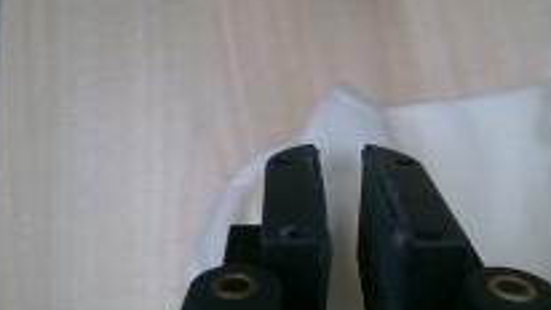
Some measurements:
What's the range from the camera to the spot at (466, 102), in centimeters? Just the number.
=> 17.1
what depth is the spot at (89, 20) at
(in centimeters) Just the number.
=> 20.0
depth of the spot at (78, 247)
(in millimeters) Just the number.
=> 172
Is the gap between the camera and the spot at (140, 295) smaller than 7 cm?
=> No.
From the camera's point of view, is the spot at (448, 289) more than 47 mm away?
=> Yes.
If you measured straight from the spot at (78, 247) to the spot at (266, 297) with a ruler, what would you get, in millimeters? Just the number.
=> 122
